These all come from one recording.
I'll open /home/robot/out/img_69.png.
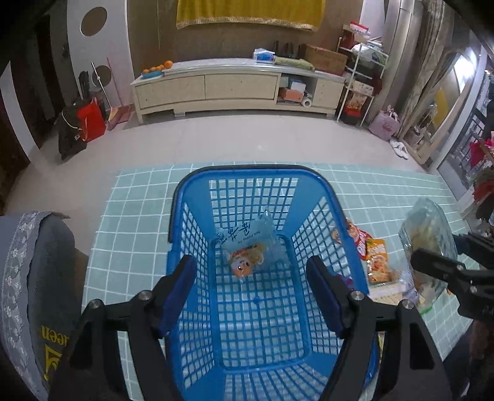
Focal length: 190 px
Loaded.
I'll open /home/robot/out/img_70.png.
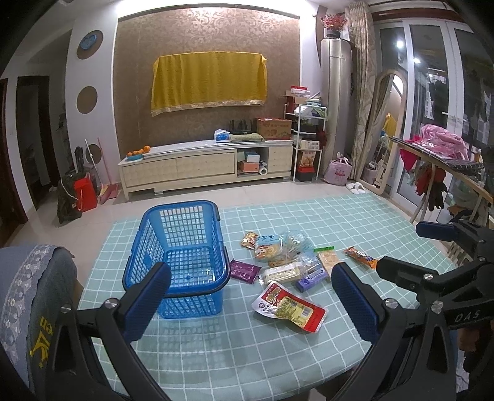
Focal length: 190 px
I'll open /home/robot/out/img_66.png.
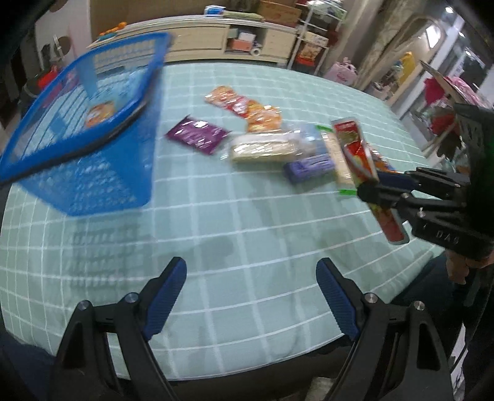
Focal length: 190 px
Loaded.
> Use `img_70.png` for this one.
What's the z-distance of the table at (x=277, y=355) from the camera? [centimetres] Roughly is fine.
25
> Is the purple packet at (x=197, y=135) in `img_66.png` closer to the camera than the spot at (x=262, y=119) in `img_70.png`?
yep
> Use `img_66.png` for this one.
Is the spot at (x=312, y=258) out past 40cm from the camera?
nope
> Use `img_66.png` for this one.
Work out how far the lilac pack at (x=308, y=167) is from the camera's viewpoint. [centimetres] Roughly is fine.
22
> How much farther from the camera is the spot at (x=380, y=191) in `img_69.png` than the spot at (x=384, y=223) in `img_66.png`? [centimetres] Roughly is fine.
25
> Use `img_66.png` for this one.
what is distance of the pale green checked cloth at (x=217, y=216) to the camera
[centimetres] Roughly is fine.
19
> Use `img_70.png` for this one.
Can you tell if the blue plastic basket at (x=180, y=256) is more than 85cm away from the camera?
nope
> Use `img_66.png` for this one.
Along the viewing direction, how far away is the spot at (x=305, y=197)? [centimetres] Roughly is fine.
22
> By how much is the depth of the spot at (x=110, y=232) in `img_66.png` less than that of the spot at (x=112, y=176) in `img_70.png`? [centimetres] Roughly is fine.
150
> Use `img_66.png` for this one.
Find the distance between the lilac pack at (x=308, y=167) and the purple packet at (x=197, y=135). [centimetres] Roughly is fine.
15
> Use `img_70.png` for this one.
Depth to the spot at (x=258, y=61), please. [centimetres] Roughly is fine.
150
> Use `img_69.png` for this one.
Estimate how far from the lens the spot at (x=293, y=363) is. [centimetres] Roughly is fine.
19
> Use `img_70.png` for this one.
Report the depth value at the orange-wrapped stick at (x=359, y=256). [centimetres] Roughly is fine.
41
